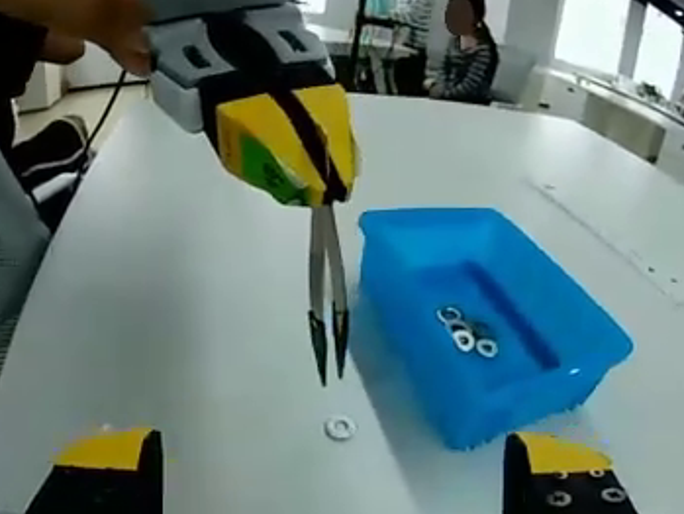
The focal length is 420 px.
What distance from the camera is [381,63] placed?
2257 mm

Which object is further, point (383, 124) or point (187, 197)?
point (383, 124)

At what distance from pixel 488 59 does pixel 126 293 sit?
2.189 metres

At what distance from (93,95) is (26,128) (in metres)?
1.094

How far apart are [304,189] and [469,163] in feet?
1.600

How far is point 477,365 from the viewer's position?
24.1 centimetres

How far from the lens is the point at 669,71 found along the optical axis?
163.70 inches

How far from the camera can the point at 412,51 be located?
2270mm

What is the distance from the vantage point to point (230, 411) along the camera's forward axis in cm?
19.8

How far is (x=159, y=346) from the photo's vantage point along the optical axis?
8.89 inches

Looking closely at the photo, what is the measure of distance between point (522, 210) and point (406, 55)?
7.085 feet

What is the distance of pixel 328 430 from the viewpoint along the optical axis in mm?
196

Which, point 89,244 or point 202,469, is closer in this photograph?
point 202,469

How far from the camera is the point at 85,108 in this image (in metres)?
3.110

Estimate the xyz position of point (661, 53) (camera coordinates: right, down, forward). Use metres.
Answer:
(4.701, -2.949, 4.175)

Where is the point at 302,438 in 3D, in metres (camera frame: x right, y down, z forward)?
(-0.019, 0.090, 0.191)

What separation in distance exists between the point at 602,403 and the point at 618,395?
19mm

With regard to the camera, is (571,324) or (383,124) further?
(383,124)

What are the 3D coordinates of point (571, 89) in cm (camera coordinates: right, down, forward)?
(184.1, -133.5, 276.1)

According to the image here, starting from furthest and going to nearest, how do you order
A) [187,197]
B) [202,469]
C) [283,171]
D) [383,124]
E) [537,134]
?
[537,134] → [383,124] → [187,197] → [202,469] → [283,171]

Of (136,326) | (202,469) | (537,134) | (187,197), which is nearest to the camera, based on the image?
(202,469)

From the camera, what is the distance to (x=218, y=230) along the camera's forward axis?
1.112 ft

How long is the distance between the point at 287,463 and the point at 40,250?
279 mm
